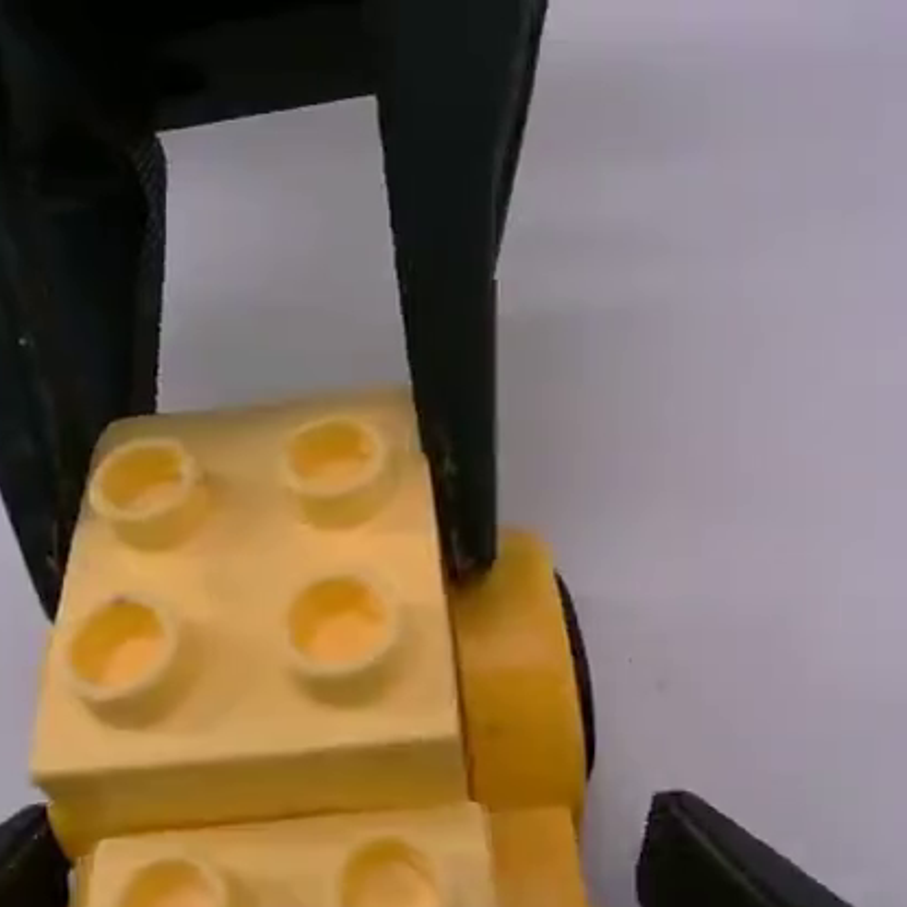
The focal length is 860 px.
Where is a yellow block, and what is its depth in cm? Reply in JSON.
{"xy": [523, 733], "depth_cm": 8.2}
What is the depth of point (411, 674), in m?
0.065
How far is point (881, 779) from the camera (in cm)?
10.1
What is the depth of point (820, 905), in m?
0.067
